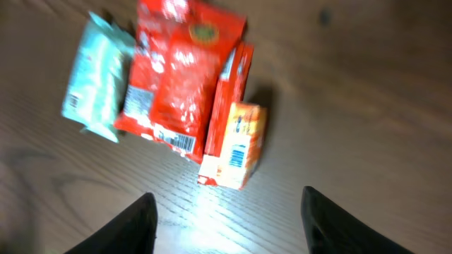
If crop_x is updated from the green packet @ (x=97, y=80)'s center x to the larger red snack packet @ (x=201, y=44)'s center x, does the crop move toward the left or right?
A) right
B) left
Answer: A)
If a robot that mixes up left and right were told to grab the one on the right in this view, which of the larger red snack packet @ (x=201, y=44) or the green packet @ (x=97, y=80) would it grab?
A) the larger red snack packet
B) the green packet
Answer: B)
